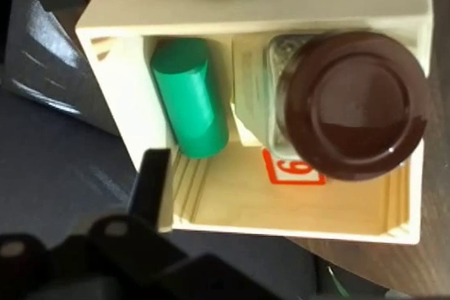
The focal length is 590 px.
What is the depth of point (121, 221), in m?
0.115
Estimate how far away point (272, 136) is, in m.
0.191
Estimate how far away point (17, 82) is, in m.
1.375
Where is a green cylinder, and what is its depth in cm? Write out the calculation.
Pixel: (181, 64)
Opposite edges: (164, 105), (217, 90)
Span in pixels = sqrt((217 - 164)^2 + (105 - 90)^2) = 55 px
Real span ≈ 2.8 cm
Depth = focal length * real span / span in pixels = 590 * 2.8 / 55 = 30.0 cm
